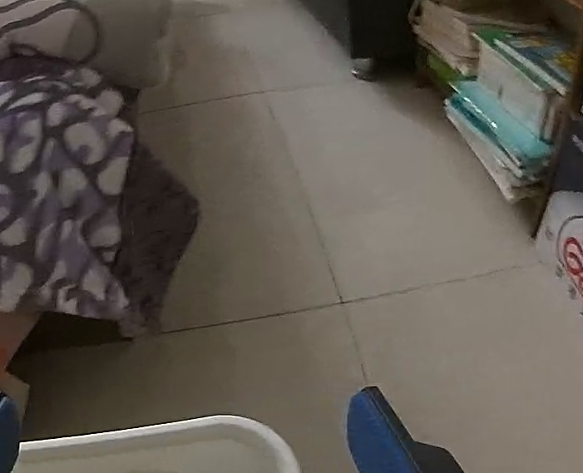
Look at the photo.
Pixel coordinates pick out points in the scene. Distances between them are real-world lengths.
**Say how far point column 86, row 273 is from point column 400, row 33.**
It's about 86 centimeters.

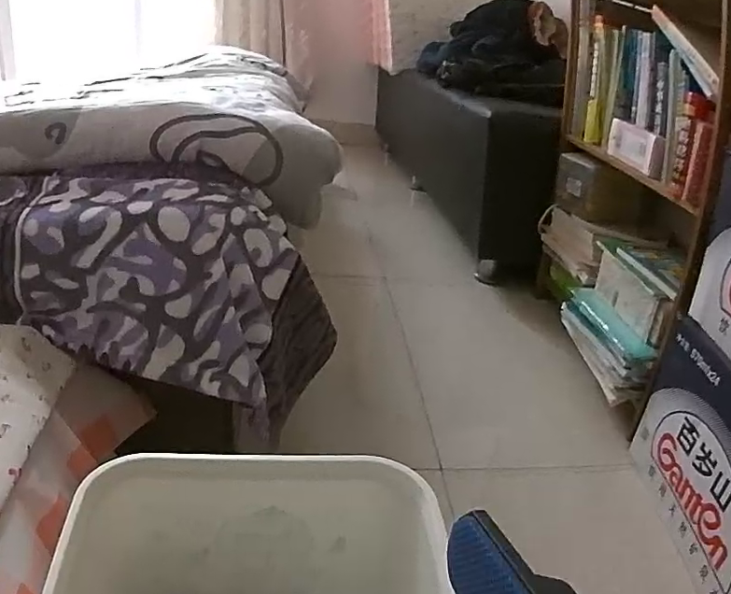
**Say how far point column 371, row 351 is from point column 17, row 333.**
It's about 63 centimeters.

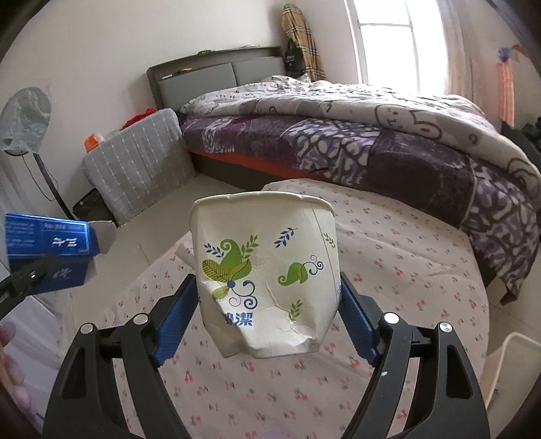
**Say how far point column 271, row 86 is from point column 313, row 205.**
It's about 184 centimeters.

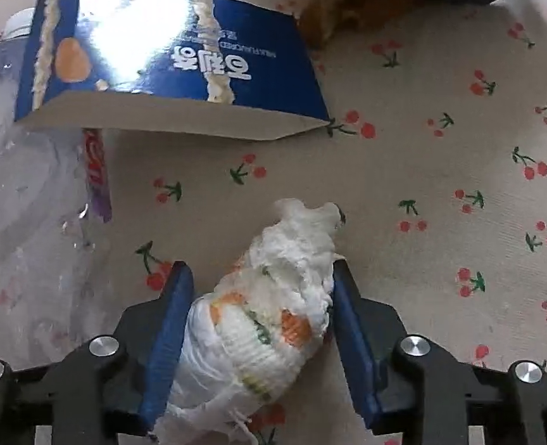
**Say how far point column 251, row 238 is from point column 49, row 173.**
It's about 9 centimeters.

